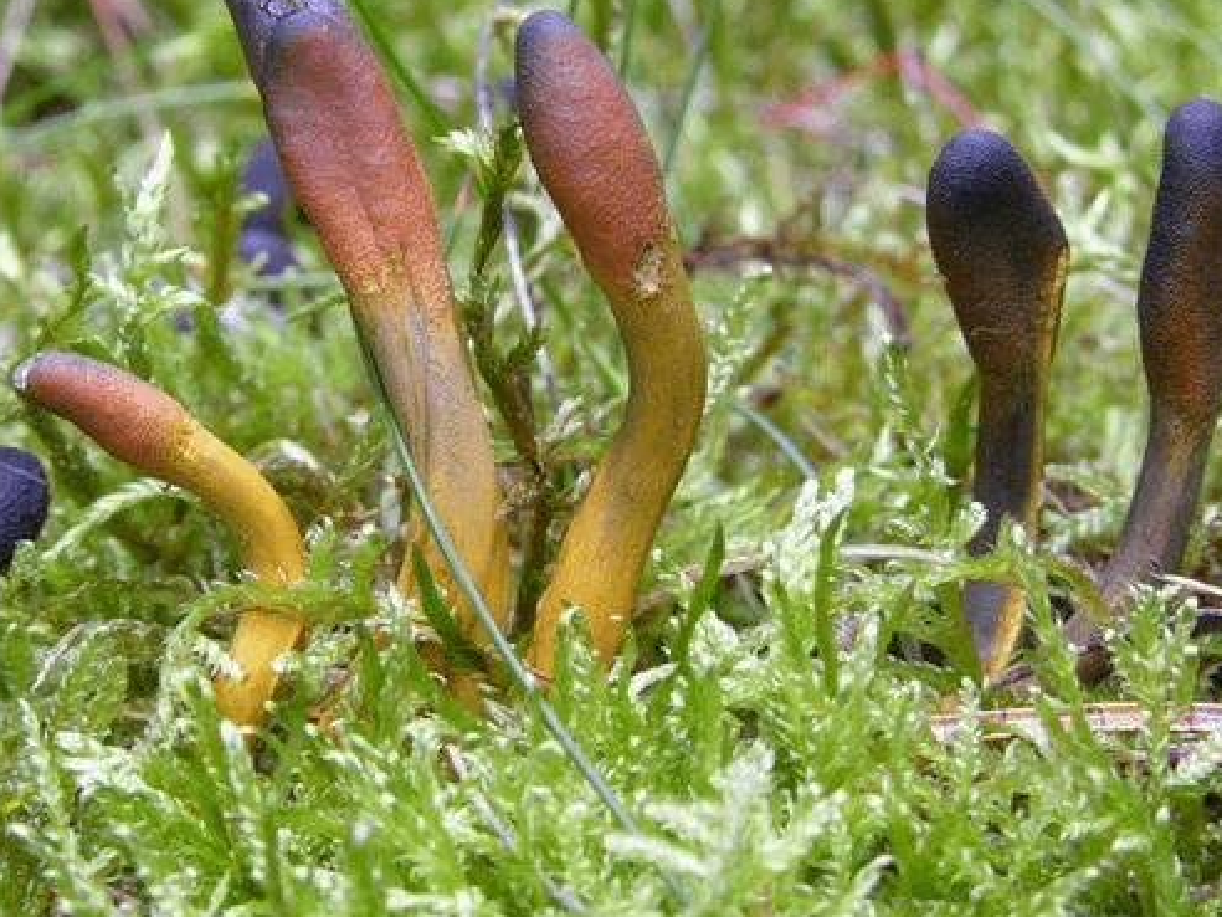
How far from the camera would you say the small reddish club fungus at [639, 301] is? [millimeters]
About 151 mm.

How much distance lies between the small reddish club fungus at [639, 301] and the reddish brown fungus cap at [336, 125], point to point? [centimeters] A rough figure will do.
Approximately 2 cm.

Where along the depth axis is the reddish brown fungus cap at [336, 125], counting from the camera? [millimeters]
Maybe 150 mm.

